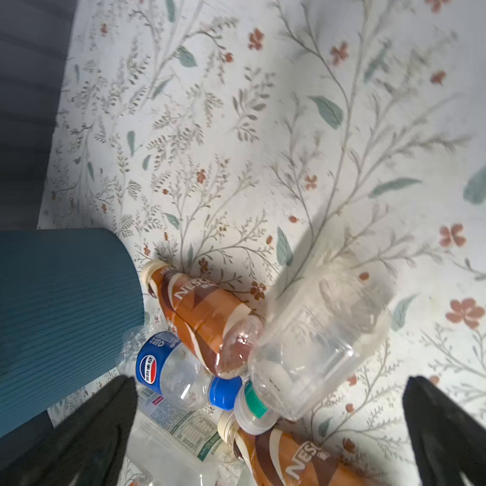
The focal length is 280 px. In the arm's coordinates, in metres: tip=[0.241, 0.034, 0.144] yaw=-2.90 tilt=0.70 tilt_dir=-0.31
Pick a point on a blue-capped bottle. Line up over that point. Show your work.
Blue-capped bottle: at (157, 359)
Where the gripper would land: (371, 289)
Error right in the image ≈ -0.198 m
Error up in the image ≈ -0.094 m
Image right, in the arm's axes = (cos(yaw), sin(yaw)) = (cos(-2.90), sin(-2.90)) = (-0.971, -0.239)
Image up, in the arm's axes = (-sin(yaw), cos(yaw)) = (0.239, -0.971)
Move = error right × image right + error up × image up = -0.198 × (-0.971, -0.239) + (-0.094) × (0.239, -0.971) = (0.170, 0.139) m
New position = tip + move = (0.241, 0.034) + (0.170, 0.139) = (0.411, 0.173) m
Length of the move = √(0.170² + 0.139²) = 0.220 m
Lined up before the move (within 0.02 m)? 0.220 ≥ 0.02, so no
